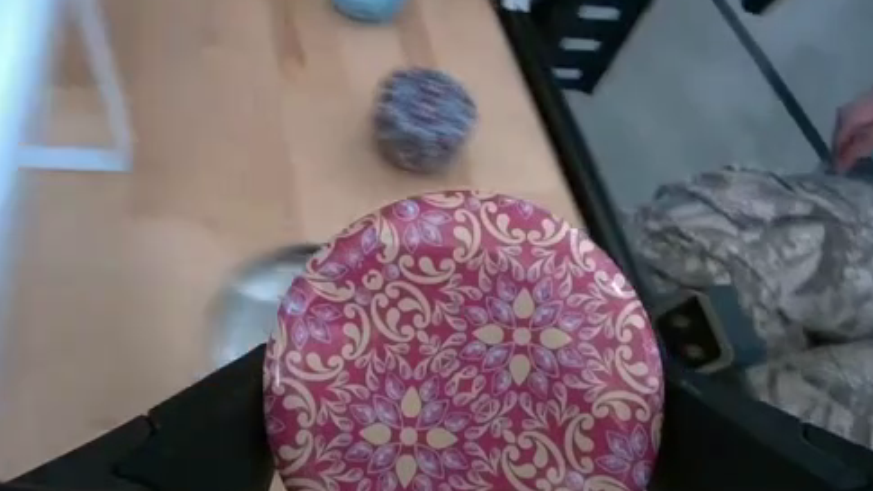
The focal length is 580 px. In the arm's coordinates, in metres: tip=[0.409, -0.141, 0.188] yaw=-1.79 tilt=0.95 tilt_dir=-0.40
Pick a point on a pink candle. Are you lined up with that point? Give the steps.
Pink candle: at (461, 387)
Where the gripper would land if lowered straight down: (451, 371)
Gap right in the picture ≈ -0.006 m
Gap up in the picture ≈ -0.012 m
Picture right, in the arm's axes = (cos(yaw), sin(yaw)) = (cos(-1.79), sin(-1.79)) = (-0.217, -0.976)
Picture up, in the arm's axes = (-sin(yaw), cos(yaw)) = (0.976, -0.217)
Move = gap right × picture right + gap up × picture up = -0.006 × (-0.217, -0.976) + (-0.012) × (0.976, -0.217) = (-0.010, 0.008) m
Goal = tip + move = (0.409, -0.141) + (-0.010, 0.008) = (0.399, -0.133) m
Distance to move = √((-0.010)² + 0.008²) = 0.013 m
Lined up (within 0.02 m)? 0.013 < 0.02, so yes
